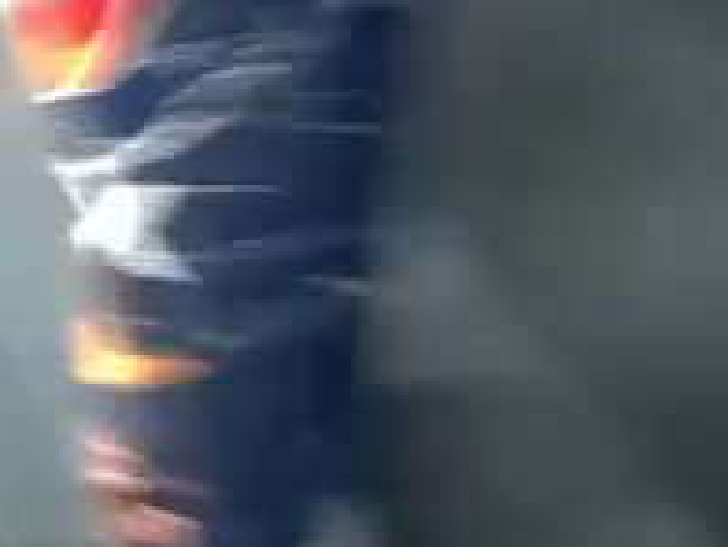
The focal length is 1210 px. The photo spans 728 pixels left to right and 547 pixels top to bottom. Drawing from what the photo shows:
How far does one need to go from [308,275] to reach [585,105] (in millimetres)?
237

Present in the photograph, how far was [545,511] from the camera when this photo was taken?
0.29m

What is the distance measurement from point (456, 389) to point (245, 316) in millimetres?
127

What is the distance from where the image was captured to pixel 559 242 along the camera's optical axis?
357 millimetres

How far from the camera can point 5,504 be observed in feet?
0.93

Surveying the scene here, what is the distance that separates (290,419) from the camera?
217 millimetres

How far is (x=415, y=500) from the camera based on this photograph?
28.9 centimetres

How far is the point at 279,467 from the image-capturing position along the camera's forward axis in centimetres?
22.5

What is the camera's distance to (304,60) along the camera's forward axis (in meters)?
0.17

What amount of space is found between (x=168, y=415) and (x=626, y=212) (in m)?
0.19

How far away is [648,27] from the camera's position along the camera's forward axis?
1.467 ft

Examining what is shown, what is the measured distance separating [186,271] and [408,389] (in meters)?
0.13

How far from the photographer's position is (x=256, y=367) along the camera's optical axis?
206 mm

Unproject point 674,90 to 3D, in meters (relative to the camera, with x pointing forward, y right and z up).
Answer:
(0.418, 0.108, 0.064)

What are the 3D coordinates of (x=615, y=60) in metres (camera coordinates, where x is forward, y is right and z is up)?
(0.432, 0.090, 0.077)

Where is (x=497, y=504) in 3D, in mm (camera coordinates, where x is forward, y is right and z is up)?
(289, 31, -54)
